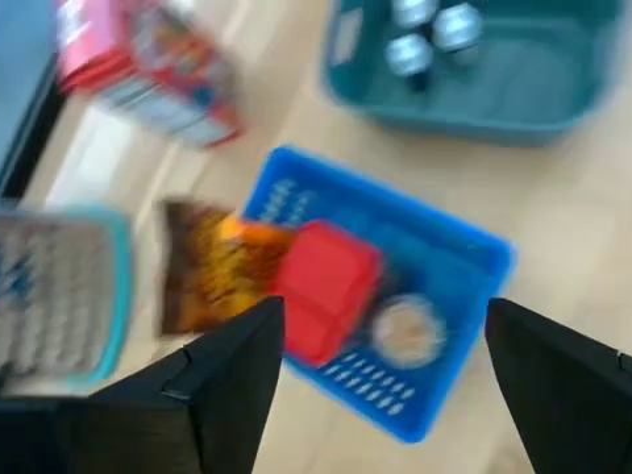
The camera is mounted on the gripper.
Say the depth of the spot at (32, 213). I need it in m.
0.330 meters

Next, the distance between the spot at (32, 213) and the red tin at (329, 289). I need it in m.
0.254 meters

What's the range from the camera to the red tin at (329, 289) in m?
0.207 meters

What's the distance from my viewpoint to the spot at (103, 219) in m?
0.380 meters

